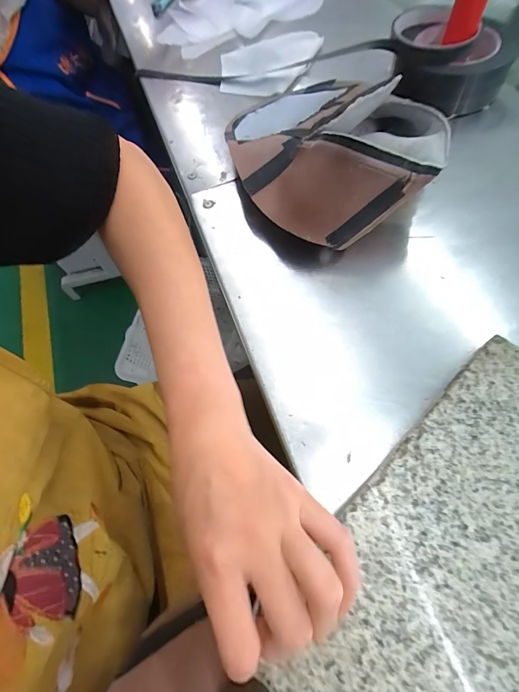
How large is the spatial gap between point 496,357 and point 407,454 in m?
0.10

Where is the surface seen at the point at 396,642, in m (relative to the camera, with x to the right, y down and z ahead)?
(0.072, 0.156, 0.186)

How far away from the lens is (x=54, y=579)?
20.7cm

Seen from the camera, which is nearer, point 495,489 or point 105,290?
point 495,489

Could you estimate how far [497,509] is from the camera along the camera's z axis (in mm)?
205

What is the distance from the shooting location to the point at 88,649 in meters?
0.23

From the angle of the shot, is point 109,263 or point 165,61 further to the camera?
point 109,263

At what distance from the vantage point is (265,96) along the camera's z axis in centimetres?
43.3

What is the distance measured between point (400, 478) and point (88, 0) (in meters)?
1.01

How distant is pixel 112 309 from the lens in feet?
4.25

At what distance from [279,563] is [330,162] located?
0.27 m

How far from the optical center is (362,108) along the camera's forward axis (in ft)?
0.93

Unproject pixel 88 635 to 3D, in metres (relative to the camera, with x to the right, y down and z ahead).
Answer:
(-0.111, 0.186, 0.226)

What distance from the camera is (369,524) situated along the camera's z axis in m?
0.21

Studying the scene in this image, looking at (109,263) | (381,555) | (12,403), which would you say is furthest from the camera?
(109,263)

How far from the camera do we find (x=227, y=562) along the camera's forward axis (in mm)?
158

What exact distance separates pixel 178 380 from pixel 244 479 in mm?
71

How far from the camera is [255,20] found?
0.52m

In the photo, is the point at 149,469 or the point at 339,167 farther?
the point at 149,469

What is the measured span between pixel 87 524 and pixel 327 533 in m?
0.17

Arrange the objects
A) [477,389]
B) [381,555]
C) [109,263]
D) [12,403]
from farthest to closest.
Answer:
[109,263]
[477,389]
[381,555]
[12,403]

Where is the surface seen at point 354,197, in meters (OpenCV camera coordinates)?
(0.074, -0.118, 0.264)

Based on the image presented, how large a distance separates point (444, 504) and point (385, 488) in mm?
34
